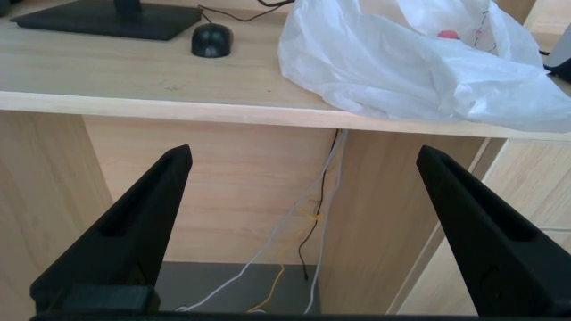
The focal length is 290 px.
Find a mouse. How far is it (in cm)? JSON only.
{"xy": [212, 37], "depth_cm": 36.9}
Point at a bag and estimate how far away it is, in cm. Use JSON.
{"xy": [434, 61], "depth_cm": 19.4}
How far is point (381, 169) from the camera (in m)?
0.577
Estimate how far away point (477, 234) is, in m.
0.090
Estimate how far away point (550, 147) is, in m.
0.297
